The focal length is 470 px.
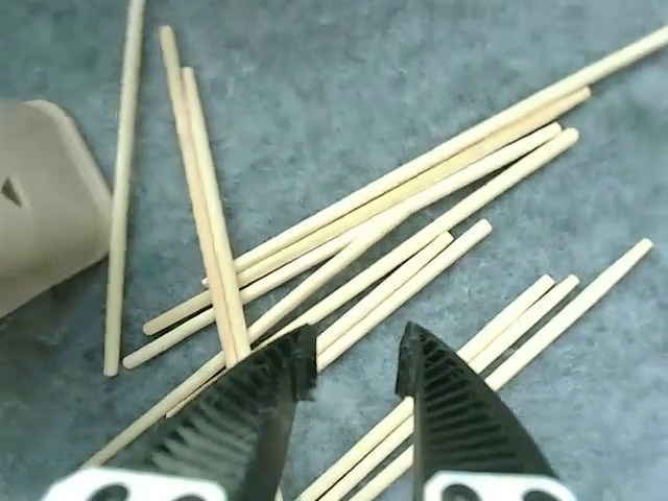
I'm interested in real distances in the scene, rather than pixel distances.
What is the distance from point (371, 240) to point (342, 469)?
9.2 centimetres

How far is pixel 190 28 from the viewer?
18.8cm

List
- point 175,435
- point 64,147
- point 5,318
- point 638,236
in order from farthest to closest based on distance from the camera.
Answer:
point 5,318 > point 64,147 > point 638,236 > point 175,435

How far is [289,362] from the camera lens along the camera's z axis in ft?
0.369

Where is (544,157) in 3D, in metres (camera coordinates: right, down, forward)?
(0.070, -0.033, 0.166)

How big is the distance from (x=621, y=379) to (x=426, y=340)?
0.094 meters

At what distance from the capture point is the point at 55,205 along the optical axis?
17.0 centimetres

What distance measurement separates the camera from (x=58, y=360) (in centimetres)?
20.8

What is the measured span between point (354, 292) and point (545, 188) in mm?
79

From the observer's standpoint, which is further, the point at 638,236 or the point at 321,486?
the point at 321,486

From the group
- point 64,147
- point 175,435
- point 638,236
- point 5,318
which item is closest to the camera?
point 175,435

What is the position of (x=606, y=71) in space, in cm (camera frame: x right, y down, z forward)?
(8.9, -6.2, 16.1)

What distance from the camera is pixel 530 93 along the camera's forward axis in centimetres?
16.8

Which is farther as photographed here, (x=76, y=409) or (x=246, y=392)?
(x=76, y=409)

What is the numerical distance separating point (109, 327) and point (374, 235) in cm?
11.7

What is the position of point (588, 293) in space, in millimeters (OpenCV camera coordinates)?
(85, 15, 166)

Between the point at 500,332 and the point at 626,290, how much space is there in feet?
0.152

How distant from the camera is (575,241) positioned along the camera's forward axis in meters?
0.169

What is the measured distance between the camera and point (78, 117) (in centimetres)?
19.9

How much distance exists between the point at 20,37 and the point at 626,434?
0.959 ft

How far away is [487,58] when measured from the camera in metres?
0.170

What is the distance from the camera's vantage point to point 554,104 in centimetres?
16.4

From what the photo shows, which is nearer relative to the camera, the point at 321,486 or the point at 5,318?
the point at 321,486
